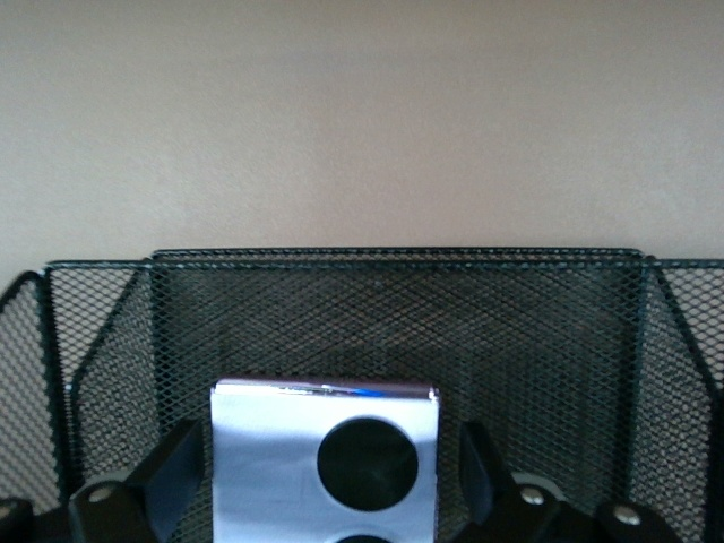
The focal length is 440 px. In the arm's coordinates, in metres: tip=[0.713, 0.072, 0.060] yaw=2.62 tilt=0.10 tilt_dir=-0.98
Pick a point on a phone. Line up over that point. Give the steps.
Phone: pixel (273, 454)
Spot straight below the gripper: (336, 432)
Offset right in the image ≈ -0.016 m
Offset up in the image ≈ 0.004 m
Image right, in the arm's axes = (cos(yaw), sin(yaw)) = (cos(2.62), sin(2.62)) = (-0.867, 0.498)
Image up, in the arm's axes = (-sin(yaw), cos(yaw)) = (-0.498, -0.867)
Move = offset right · image right + offset up · image up = -0.016 · (-0.867, 0.498) + 0.004 · (-0.498, -0.867) = (0.012, -0.011) m
Goal = tip + move = (0.713, 0.072) + (0.012, -0.011) = (0.725, 0.061) m
Distance to move = √(0.012² + (-0.011)²) = 0.016 m
Lined up before the move (within 0.02 m)? 0.016 < 0.02, so yes
